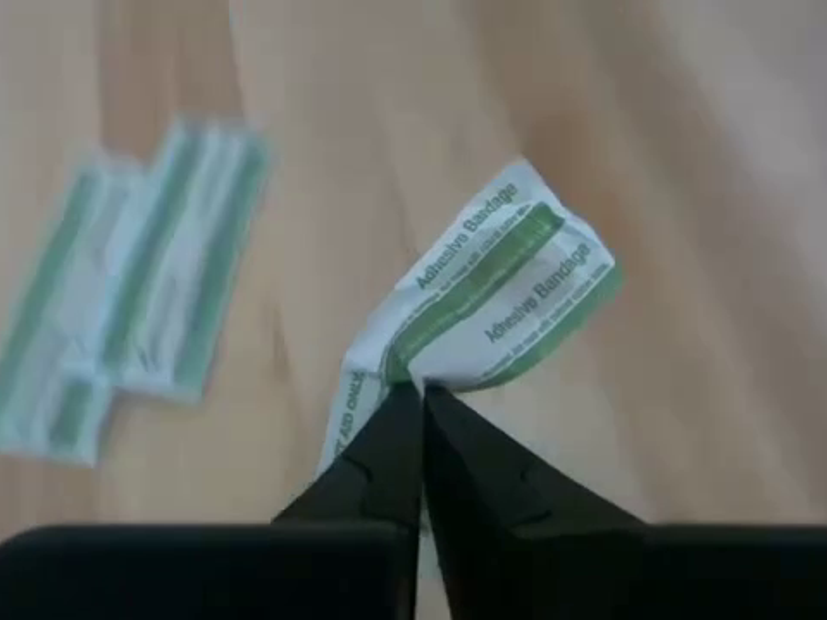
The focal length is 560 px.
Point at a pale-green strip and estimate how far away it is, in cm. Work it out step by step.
Position in the image: (533, 231)
Edge pixels: (384, 374), (550, 212)
Span in pixels = sqrt((550 - 384)**2 + (374 - 212)**2) = 232 px
Physical span ~ 4.8 cm
Depth = focal length * physical span / span in pixels = 560 * 4.8 / 232 = 11.6 cm
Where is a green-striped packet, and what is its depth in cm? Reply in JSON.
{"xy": [43, 410], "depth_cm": 14.6}
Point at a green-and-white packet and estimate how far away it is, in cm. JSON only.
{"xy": [514, 276], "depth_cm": 11.4}
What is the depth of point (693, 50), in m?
0.216
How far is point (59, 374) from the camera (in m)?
0.150
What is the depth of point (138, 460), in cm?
14.3
